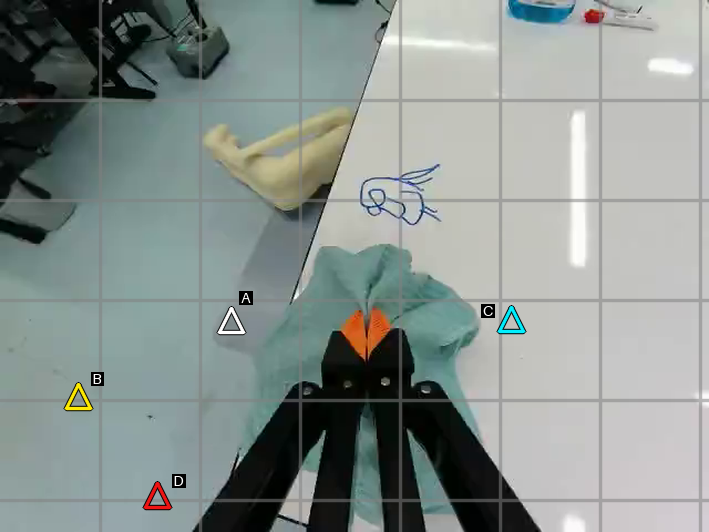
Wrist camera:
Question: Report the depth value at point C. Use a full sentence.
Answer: Point C has a depth from the camera of 251 millimetres.

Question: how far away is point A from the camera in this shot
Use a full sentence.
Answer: The distance between the camera and point A comes out to 1092 millimetres.

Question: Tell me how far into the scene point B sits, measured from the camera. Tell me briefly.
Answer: Measured from the camera, point B is 1025 millimetres away.

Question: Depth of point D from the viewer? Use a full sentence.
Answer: From the viewpoint of this photo, point D is 879 millimetres away.

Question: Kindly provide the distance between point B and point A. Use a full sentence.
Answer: Taking depth into account, point B and point A are 680 millimetres apart.

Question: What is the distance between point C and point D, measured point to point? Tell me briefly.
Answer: Point C and point D are 1278 millimetres apart.

